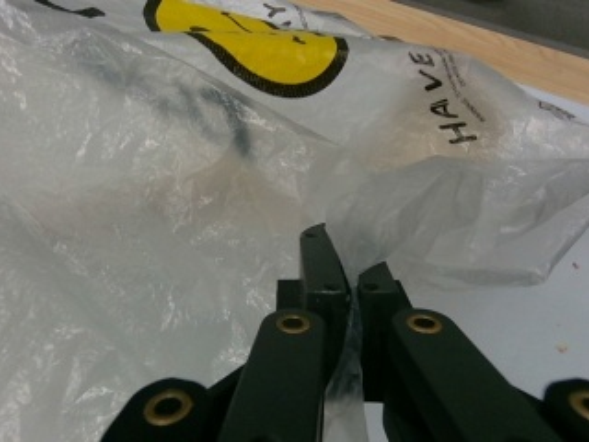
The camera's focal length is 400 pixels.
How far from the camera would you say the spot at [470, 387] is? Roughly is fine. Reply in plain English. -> The depth of the spot at [470, 387] is 2 in.
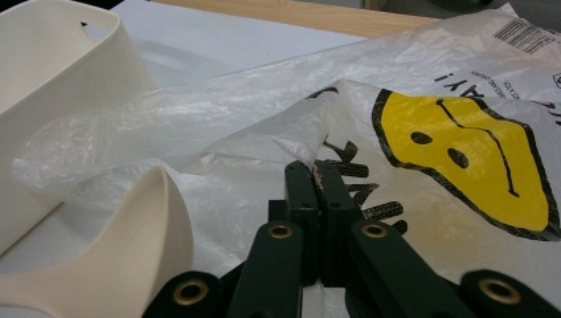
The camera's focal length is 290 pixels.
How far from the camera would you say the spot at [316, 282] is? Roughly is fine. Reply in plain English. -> The depth of the spot at [316, 282] is 3 in.
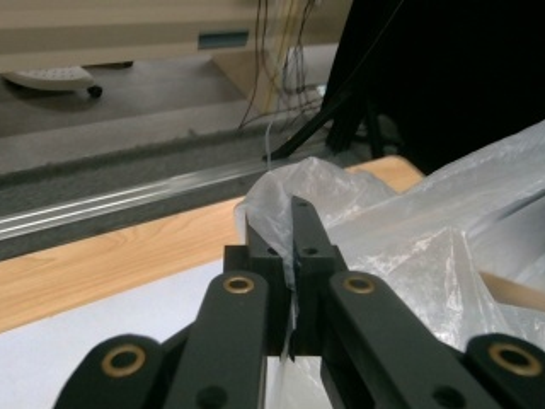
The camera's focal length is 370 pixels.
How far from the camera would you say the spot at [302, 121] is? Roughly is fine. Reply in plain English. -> The depth of the spot at [302, 121] is 70 in.
